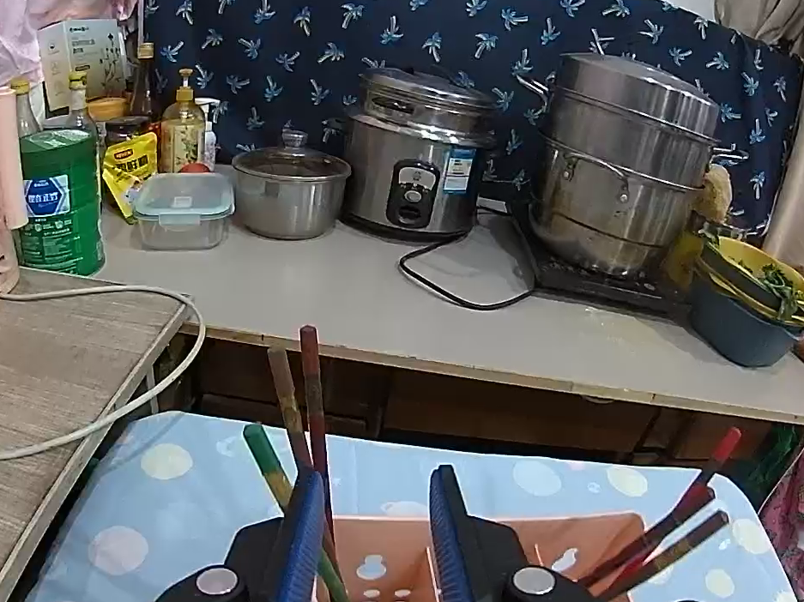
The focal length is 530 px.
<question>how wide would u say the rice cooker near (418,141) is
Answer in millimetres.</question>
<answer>227</answer>
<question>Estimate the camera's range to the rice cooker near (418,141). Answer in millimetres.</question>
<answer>757</answer>
